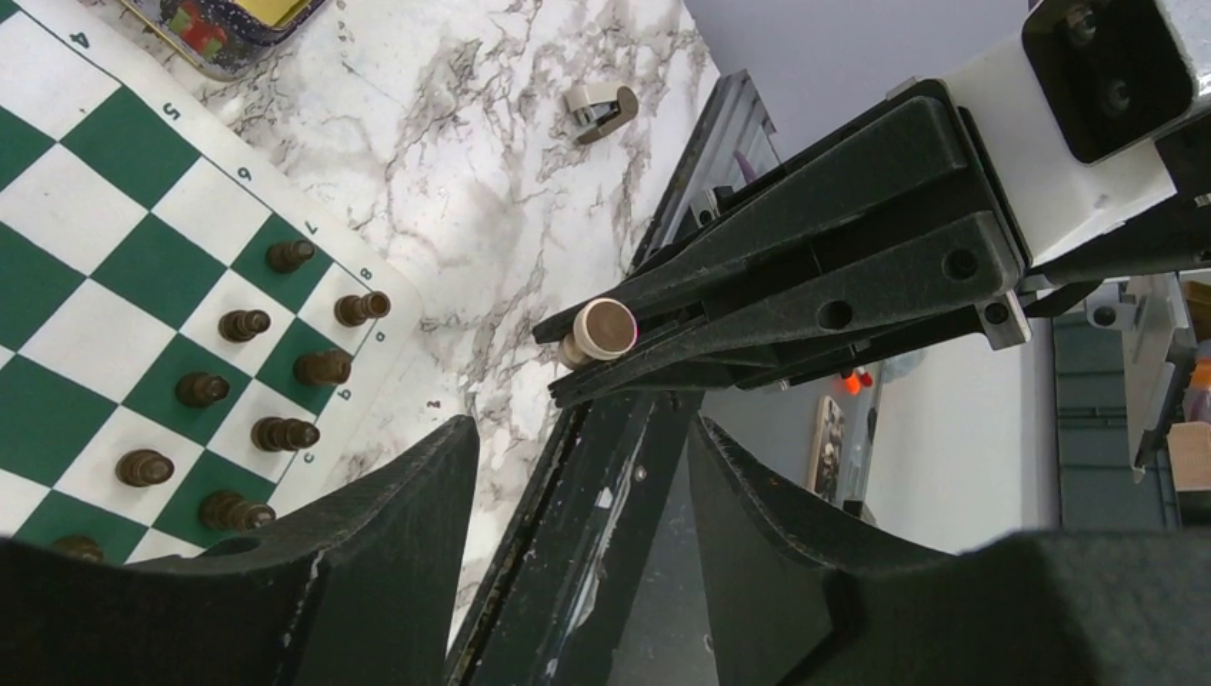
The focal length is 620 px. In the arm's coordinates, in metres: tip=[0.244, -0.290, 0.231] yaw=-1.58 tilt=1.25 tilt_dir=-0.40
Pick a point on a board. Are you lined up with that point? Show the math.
Board: at (149, 207)
Going straight down, the gripper lands at: (243, 452)
Error right in the picture ≈ -0.051 m
Error up in the picture ≈ 0.102 m
Picture right, in the arm's axes = (cos(yaw), sin(yaw)) = (cos(-1.58), sin(-1.58)) = (-0.009, -1.000)
Picture up, in the arm's axes = (-sin(yaw), cos(yaw)) = (1.000, -0.009)
Move = error right × picture right + error up × picture up = -0.051 × (-0.009, -1.000) + 0.102 × (1.000, -0.009) = (0.102, 0.050) m
Goal = tip + move = (0.244, -0.290) + (0.102, 0.050) = (0.346, -0.240) m
Length of the move = √(0.102² + 0.050²) = 0.114 m
Lined up (within 0.02 m)? 0.114 ≥ 0.02, so no
